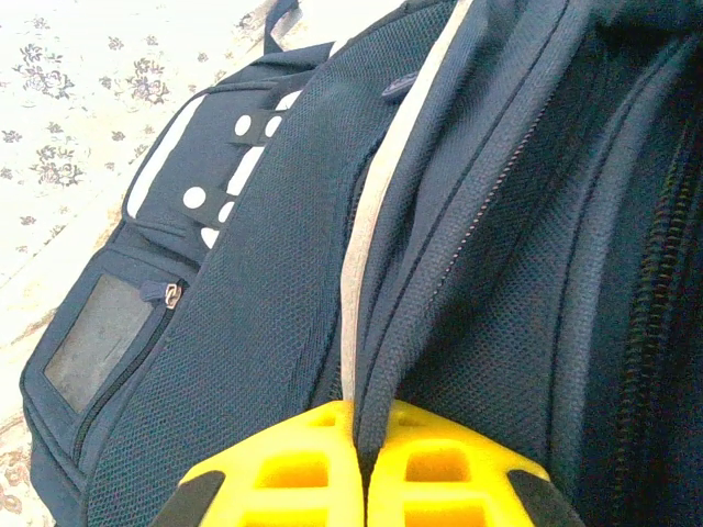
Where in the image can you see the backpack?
(254,331)

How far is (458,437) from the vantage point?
2.80 inches

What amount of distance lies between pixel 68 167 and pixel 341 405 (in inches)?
17.16

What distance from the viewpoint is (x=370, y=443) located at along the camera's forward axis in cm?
6.9

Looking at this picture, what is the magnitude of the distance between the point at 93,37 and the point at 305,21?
20.6 cm

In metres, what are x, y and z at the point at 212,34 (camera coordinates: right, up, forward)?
(-0.137, 0.229, 0.428)

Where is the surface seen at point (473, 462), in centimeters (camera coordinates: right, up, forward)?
(1.9, -3.0, 6.4)

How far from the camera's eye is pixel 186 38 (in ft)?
1.354

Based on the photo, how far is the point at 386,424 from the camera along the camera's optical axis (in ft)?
0.232

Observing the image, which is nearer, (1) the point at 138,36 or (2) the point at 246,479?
(2) the point at 246,479

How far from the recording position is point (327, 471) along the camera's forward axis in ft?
0.211

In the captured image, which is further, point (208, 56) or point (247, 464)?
point (208, 56)

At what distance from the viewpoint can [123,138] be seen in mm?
425

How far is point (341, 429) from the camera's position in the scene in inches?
2.95

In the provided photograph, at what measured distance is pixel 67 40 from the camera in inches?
13.68

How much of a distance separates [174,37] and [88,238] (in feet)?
0.680

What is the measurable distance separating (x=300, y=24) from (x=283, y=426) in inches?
18.66
